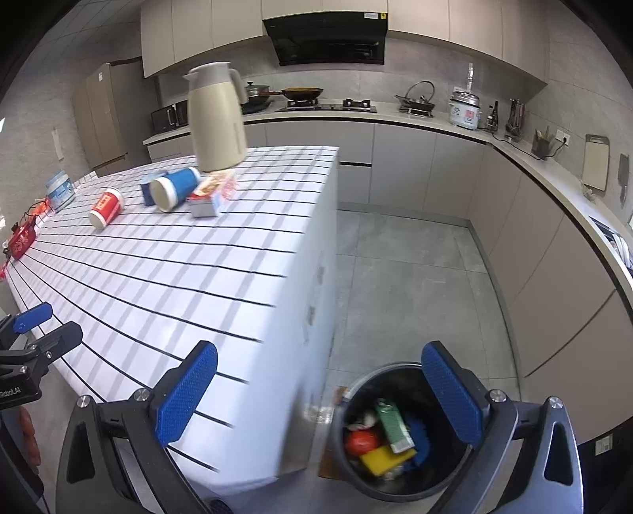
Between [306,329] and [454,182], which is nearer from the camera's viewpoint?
[306,329]

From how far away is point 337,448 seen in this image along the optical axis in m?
0.28

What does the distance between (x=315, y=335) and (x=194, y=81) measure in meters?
0.63

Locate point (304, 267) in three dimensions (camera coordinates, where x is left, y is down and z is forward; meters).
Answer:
(0.020, -0.008, 0.343)

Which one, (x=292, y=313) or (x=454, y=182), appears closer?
(x=292, y=313)

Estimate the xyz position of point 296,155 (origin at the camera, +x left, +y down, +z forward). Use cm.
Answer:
(5.2, -27.0, 51.4)

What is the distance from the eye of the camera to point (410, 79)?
1.41m

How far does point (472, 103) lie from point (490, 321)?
1442mm

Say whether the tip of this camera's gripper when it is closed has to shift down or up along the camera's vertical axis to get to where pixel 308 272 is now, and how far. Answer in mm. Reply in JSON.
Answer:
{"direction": "up", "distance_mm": 37}

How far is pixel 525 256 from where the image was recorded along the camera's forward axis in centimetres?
93.4

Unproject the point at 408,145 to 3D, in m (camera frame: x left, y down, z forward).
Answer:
(-0.607, -0.860, 1.400)

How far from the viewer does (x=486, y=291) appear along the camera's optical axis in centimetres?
127.9

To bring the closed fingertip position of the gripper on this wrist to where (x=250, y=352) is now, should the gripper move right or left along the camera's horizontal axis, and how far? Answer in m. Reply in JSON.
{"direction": "left", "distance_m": 0.058}

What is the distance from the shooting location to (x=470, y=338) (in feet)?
3.53

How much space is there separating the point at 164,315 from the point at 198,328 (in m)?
0.05

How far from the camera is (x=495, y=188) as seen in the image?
121.0 centimetres

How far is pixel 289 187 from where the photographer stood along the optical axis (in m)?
0.40

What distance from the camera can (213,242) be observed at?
0.29 m

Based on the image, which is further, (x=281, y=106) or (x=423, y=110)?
(x=281, y=106)

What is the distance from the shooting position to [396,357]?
3.450 feet

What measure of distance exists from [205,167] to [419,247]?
145.6cm

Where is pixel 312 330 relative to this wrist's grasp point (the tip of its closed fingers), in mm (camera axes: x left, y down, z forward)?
(14, 80, 354)

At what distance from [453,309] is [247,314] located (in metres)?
1.31

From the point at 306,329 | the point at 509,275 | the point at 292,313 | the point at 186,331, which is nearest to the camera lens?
the point at 186,331

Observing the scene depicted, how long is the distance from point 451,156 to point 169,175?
168.8 cm

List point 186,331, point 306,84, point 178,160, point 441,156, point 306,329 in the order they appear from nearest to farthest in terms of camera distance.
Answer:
point 186,331, point 306,329, point 178,160, point 441,156, point 306,84

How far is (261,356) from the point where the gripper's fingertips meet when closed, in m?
0.09
